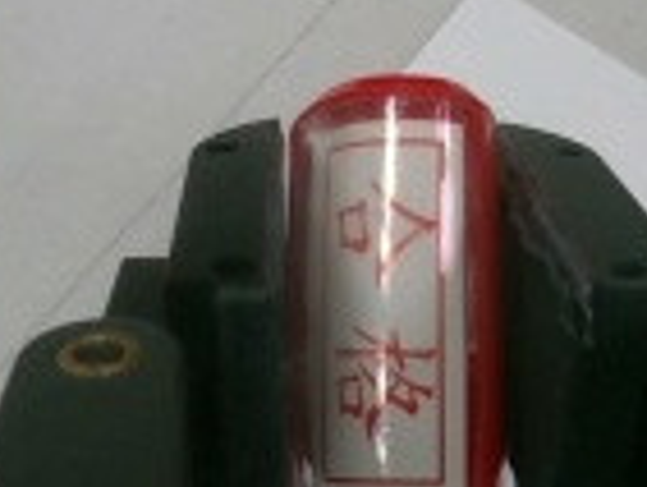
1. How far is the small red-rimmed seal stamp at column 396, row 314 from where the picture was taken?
It's about 3.9 in away.
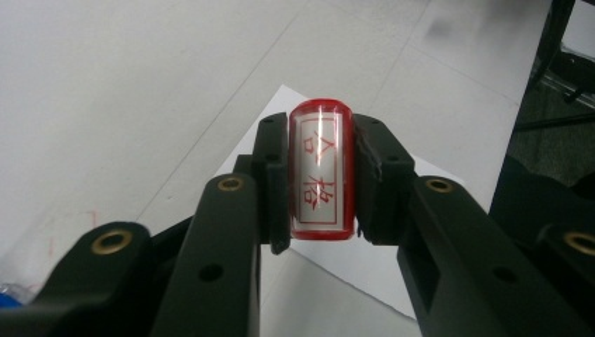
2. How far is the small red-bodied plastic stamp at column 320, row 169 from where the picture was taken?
It's about 3.9 in away.
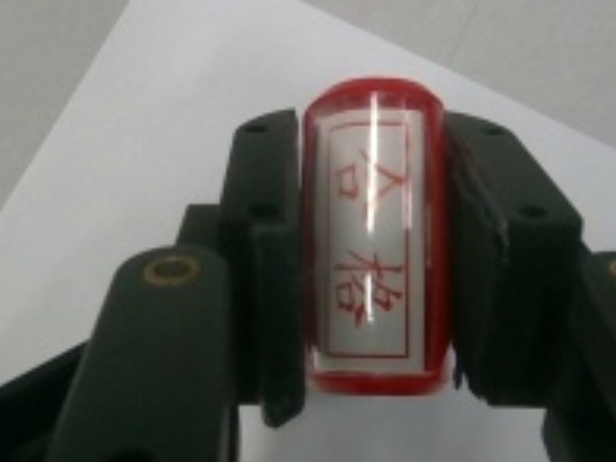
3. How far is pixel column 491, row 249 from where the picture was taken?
It's about 3.3 in away.
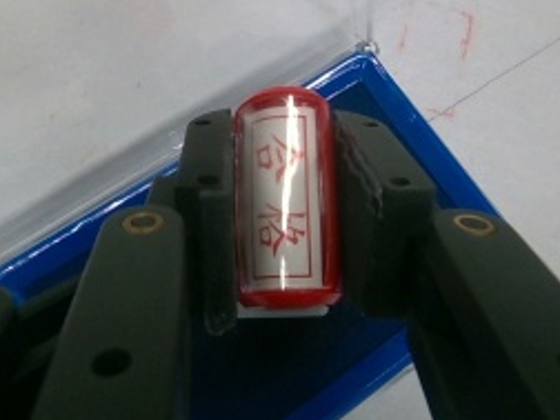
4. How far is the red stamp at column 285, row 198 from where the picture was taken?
It's about 4.0 in away.
